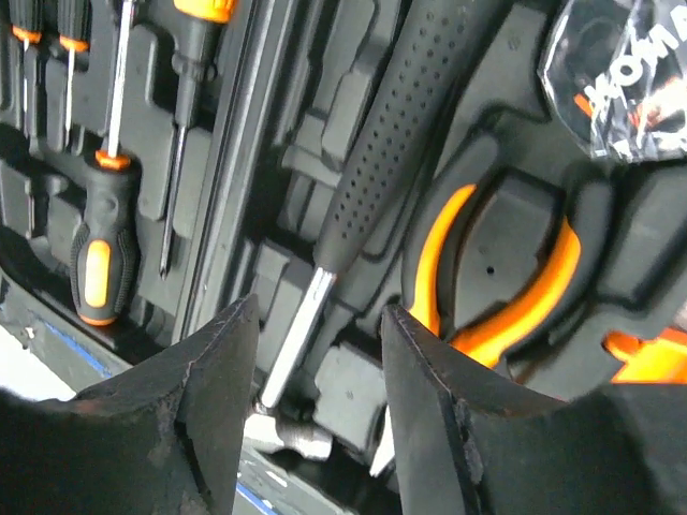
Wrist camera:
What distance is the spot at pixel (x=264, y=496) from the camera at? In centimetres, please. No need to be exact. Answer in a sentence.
The camera is separated from the spot at pixel (x=264, y=496) by 29 centimetres.
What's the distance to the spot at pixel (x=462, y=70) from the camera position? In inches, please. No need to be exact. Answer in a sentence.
The spot at pixel (x=462, y=70) is at a depth of 6 inches.
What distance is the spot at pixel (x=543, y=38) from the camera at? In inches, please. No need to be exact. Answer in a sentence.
Looking through the camera, the spot at pixel (x=543, y=38) is about 5 inches away.
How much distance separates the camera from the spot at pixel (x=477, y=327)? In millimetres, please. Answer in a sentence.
The camera sees the spot at pixel (x=477, y=327) at a depth of 171 millimetres.
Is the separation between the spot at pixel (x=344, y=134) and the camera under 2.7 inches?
No.
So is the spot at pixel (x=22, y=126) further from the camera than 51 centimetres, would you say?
No.
